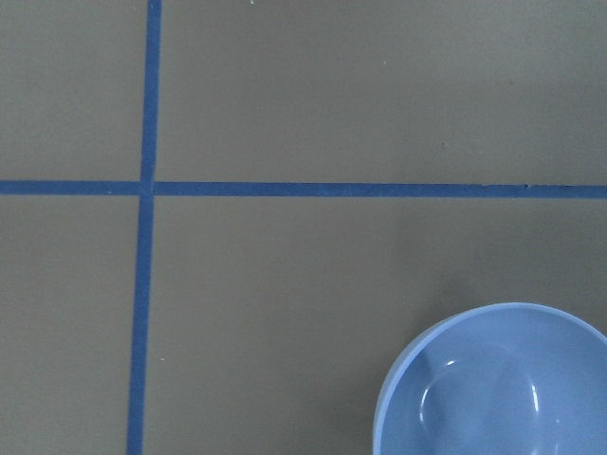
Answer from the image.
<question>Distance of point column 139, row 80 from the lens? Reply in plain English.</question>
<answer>Roughly 30.0 centimetres from the viewpoint.</answer>
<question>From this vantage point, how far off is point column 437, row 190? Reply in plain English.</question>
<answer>It's 30.4 centimetres away.</answer>
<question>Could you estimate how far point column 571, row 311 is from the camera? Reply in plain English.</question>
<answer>Looks like 30.2 centimetres.</answer>
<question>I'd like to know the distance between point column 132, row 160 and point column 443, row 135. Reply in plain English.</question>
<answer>I'd say 21.3 centimetres.</answer>
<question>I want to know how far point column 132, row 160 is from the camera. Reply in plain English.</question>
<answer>Roughly 29.4 centimetres from the viewpoint.</answer>
